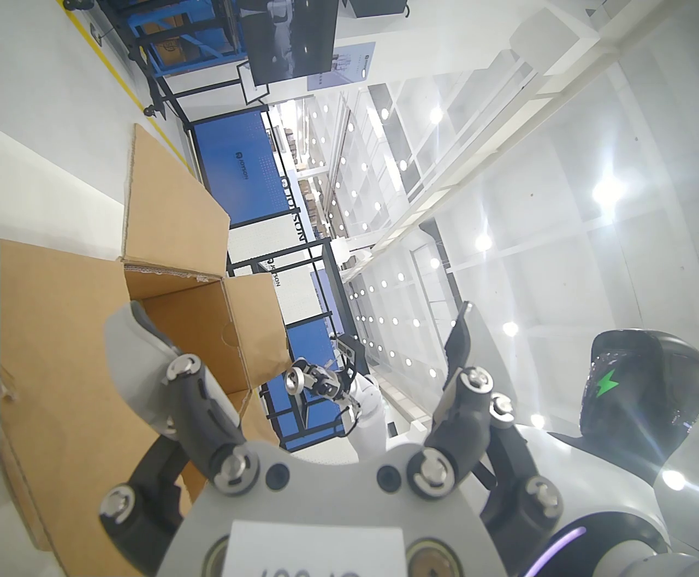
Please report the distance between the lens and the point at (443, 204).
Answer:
Somewhere near 18.3 feet.
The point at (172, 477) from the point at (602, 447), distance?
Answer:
Estimated: 2.0 feet.
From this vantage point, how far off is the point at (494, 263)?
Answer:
15.2 feet from the camera.
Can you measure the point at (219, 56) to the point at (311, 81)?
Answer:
I'd say 3.6 feet.
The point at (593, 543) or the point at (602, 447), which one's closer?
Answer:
the point at (593, 543)
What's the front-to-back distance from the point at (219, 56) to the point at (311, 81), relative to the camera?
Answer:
Roughly 2.1 feet farther from the camera.
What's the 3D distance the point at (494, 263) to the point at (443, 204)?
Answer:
5.8 feet
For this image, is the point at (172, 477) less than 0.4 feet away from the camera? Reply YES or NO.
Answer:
YES
